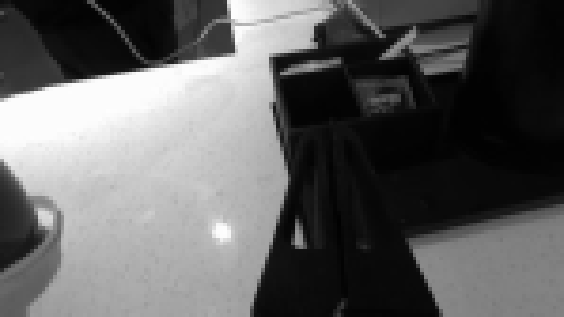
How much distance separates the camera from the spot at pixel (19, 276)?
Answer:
0.342 m.
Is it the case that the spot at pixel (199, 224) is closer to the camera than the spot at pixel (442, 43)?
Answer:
Yep.
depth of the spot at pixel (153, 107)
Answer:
0.530 m.
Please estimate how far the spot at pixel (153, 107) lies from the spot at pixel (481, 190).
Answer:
0.439 m.
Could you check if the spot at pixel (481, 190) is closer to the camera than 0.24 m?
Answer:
Nope.
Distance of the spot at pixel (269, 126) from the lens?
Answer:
0.456 m.
